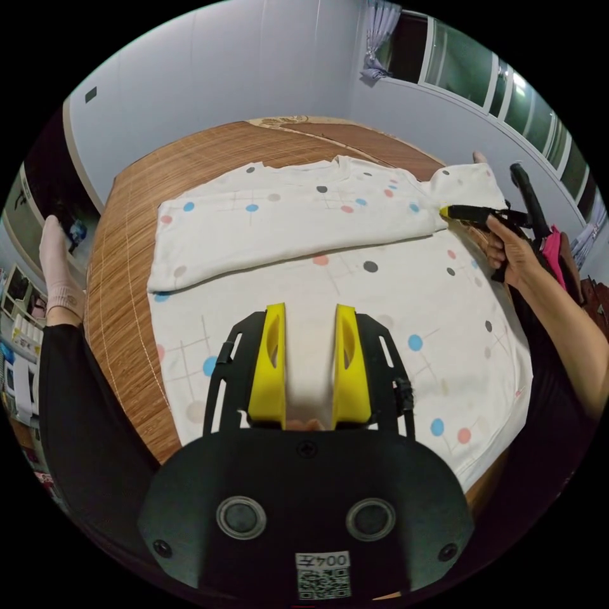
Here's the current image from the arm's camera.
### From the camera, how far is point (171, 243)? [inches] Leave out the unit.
9

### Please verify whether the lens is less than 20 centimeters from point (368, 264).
no

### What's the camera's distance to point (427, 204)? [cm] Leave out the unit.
32

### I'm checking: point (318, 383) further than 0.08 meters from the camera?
yes

